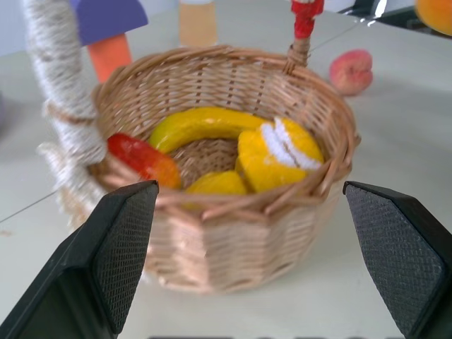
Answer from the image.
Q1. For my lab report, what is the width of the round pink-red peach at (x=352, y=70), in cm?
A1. About 5.7 centimeters.

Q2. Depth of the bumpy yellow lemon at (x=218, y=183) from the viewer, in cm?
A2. About 21.9 centimeters.

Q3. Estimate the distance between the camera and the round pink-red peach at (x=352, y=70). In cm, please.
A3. About 37.4 centimeters.

